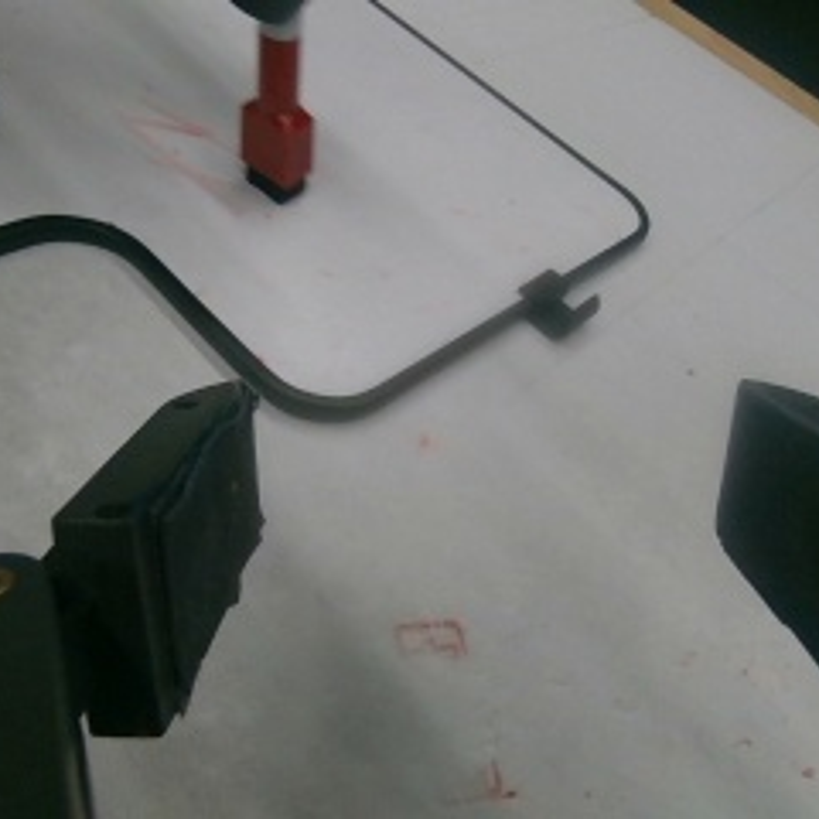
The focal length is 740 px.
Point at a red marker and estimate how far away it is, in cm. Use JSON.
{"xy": [274, 117], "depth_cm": 18.2}
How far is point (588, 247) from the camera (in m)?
0.231
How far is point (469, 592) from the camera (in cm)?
15.0
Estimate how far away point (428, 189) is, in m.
0.225
